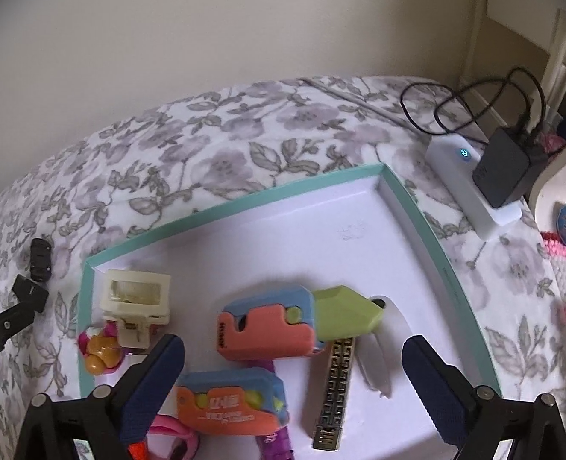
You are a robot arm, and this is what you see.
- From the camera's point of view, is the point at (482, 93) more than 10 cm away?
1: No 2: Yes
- 2: Yes
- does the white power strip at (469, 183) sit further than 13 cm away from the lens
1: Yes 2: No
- 1: Yes
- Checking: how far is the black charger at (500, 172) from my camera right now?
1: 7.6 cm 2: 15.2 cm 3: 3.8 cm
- 2: 15.2 cm
